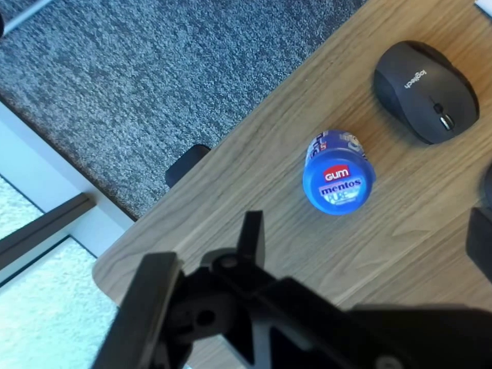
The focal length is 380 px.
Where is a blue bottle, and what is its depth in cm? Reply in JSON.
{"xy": [340, 175], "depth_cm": 29.0}
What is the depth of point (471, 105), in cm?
33.3
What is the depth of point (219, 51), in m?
1.073
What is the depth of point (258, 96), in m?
1.107
